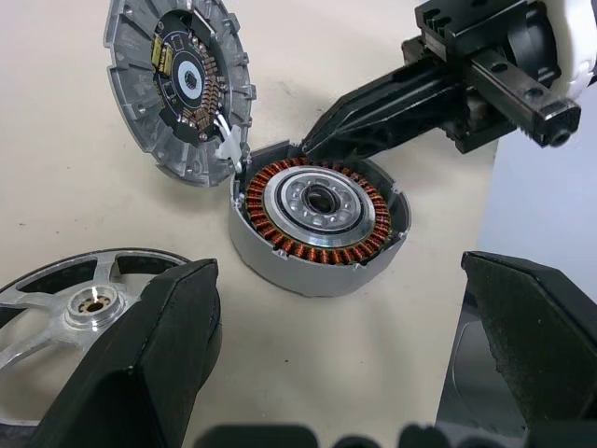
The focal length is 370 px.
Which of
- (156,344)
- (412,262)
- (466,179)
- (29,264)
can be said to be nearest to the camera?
(156,344)

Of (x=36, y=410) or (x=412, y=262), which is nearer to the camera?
(x=36, y=410)

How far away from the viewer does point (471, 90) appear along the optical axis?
151 millimetres

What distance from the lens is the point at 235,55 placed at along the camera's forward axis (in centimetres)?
17.4

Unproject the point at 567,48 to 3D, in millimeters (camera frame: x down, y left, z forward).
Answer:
(-67, -100, 135)

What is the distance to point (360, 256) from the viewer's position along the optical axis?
0.165m

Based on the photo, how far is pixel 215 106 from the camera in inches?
6.53

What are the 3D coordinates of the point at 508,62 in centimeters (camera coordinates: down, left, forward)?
(-6.0, -7.6, 13.2)

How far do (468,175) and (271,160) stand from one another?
0.149m

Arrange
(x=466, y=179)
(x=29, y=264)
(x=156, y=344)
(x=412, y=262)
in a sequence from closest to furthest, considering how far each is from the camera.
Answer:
(x=156, y=344) < (x=29, y=264) < (x=412, y=262) < (x=466, y=179)

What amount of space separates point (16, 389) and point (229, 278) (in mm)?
83

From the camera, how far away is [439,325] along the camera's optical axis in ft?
0.579

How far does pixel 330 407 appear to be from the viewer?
5.56 inches

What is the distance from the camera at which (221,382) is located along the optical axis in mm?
137

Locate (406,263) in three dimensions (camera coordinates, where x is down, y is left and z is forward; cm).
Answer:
(2.0, -5.7, 19.7)

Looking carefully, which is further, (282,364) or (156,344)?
(282,364)

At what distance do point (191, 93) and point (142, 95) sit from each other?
28 millimetres

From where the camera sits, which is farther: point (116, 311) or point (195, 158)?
point (195, 158)

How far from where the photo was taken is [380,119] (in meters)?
0.157

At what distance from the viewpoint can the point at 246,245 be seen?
16.5cm

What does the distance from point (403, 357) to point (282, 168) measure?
0.108 meters

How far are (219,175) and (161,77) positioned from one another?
0.047 meters

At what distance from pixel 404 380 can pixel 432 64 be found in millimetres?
136
